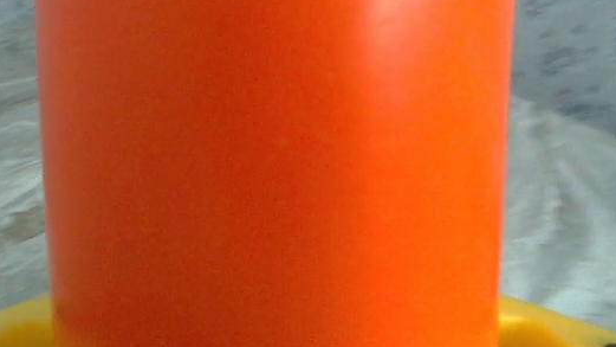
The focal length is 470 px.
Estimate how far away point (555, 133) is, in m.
0.542
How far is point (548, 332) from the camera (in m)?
0.065
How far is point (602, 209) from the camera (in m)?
0.458
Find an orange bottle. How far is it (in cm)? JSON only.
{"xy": [277, 14], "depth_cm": 4.4}
